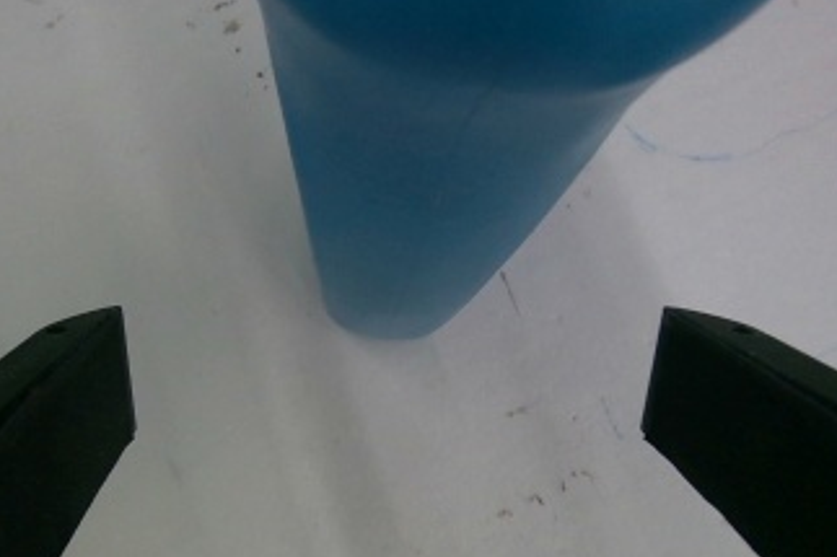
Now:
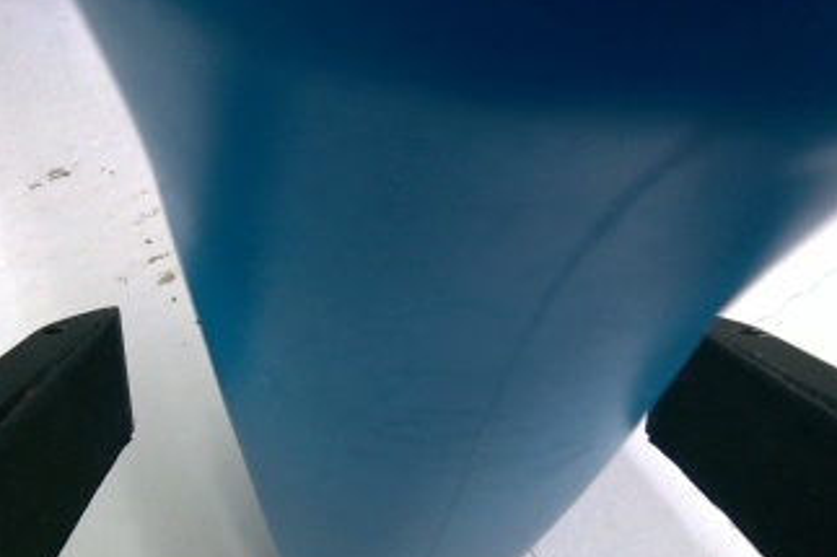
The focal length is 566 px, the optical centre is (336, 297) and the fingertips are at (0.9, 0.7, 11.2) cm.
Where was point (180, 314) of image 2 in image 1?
[243, 65]
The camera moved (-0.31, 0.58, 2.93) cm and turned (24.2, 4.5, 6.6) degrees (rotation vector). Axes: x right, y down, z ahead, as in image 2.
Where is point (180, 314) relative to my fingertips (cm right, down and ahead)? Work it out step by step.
In image 1: (243, 65)
Lens distortion: small, but the parallax is too slight for a reliable depth
Depth ≈ 19.0 cm
Right of the camera = (x − centre x) × depth ÷ focal length = (180 − 336) × 19.0 ÷ 566 = -5.2 cm
Down from the camera = (y − centre y) × depth ÷ focal length = (314 − 297) × 19.0 ÷ 566 = 0.6 cm
From the fingertips = (right, down, depth) − fingertips = (-5.2, 0.6, 19.0) − (0.9, 0.7, 11.2) = (-6.1, -0.1, 7.8) cm
Would closing now pinch that exact spot? no
